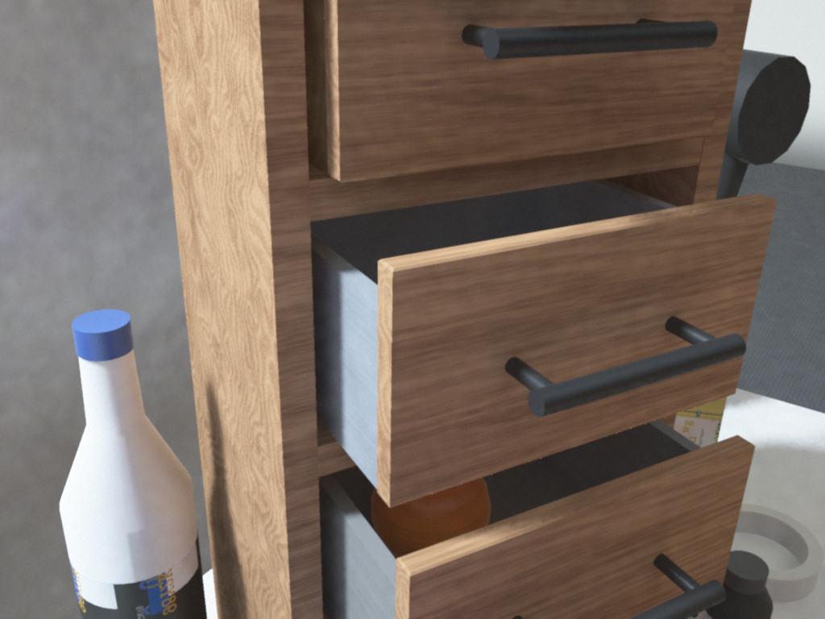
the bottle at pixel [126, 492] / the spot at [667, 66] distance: 36.4 cm
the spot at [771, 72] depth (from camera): 78.4 cm
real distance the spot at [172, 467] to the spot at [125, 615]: 9.2 cm
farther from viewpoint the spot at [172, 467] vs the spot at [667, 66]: the spot at [172, 467]
